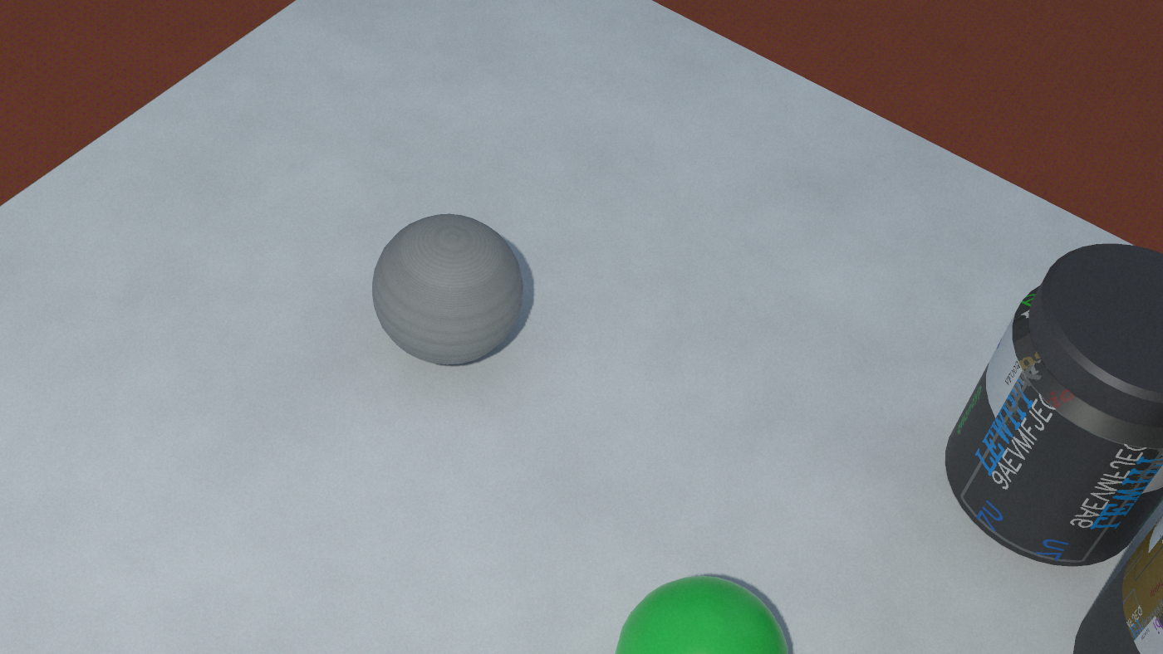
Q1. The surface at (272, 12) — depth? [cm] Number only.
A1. 160.2

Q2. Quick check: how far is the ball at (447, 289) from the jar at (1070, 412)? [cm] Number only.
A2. 20.0

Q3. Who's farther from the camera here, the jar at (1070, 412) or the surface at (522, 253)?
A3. surface at (522, 253)

